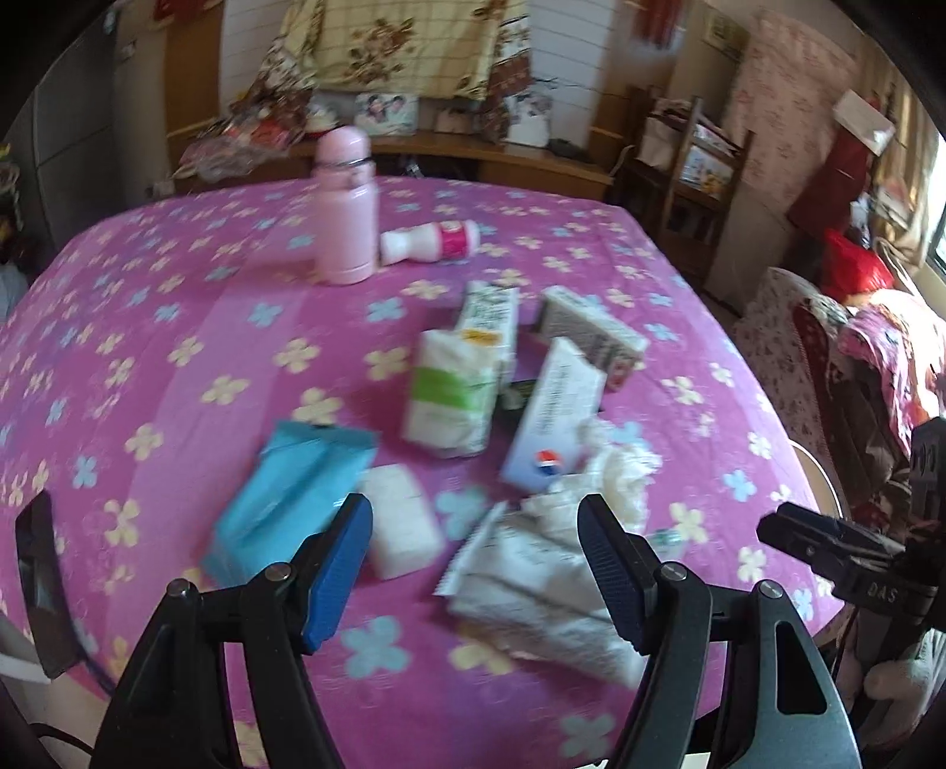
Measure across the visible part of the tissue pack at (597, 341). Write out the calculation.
Physical size ~ 10.0 cm
Opposite edges: (542, 299), (633, 368)
Size in pixels = sqrt((633 - 542)**2 + (368 - 299)**2) = 114 px
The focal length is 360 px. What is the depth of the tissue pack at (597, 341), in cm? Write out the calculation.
Depth = focal length * physical size / size in pixels = 360 * 10.0 / 114 = 31.6 cm
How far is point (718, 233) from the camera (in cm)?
120.3
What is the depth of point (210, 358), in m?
0.269
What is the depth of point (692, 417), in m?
0.311
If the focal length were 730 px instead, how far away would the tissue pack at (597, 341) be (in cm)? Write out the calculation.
Depth = focal length * physical size / size in pixels = 730 * 10.0 / 114 = 64.0 cm
